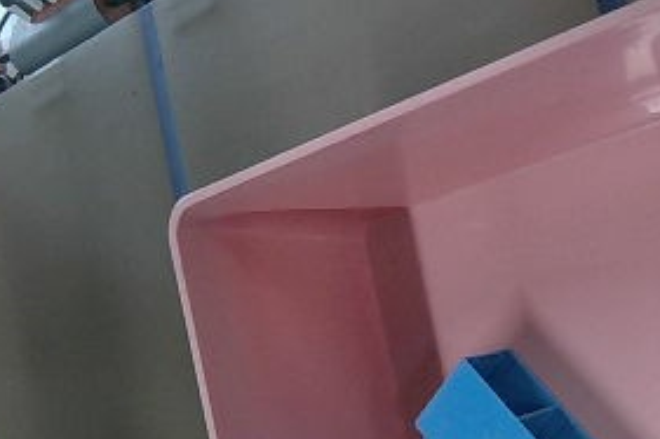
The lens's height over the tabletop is 37.1 cm.
